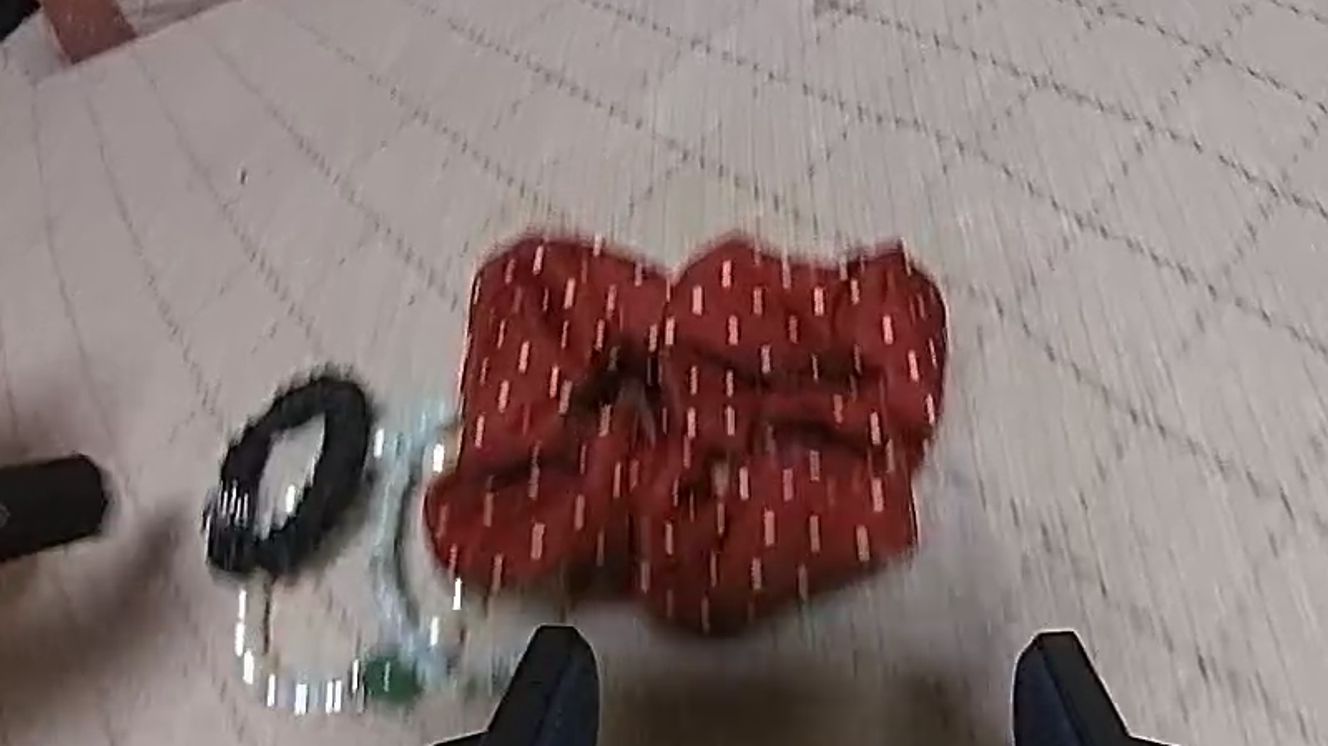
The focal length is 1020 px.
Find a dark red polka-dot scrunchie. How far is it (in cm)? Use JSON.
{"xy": [713, 436], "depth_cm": 16.8}
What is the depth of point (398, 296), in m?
0.25
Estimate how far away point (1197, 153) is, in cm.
22.1
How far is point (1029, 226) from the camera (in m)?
0.22
